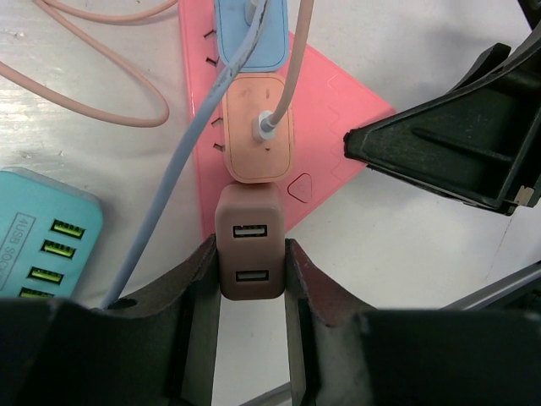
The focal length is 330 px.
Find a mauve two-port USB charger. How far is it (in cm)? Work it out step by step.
Location: (251, 254)
Opposite edges: (247, 184), (253, 299)
Apparent size = √((253 − 247)² + (299 − 184)²) = 115 px
Physical size ≈ 4.6 cm
Distance from the camera = focal length × physical size ÷ apparent size = 330 × 4.6 ÷ 115 = 13.2 cm
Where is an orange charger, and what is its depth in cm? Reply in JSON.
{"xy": [257, 127], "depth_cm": 12.6}
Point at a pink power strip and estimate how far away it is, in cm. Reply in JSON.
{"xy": [330, 110], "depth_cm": 18.1}
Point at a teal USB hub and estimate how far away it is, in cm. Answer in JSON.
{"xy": [41, 245], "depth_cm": 14.1}
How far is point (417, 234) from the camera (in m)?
0.30
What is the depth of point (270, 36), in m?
0.13
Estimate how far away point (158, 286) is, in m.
0.09
